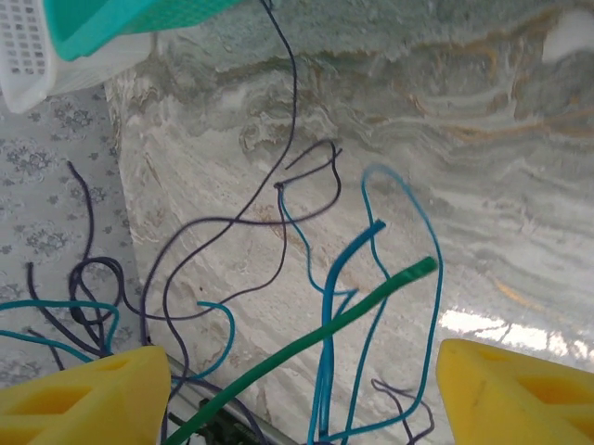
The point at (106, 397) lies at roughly 67 mm from the camera.
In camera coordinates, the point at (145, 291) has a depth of 533 mm.
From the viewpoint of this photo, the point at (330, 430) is 290 mm away.
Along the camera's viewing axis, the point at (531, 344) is 171 mm out.
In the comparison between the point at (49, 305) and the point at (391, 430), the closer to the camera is the point at (391, 430).
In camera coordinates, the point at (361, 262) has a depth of 236 mm.
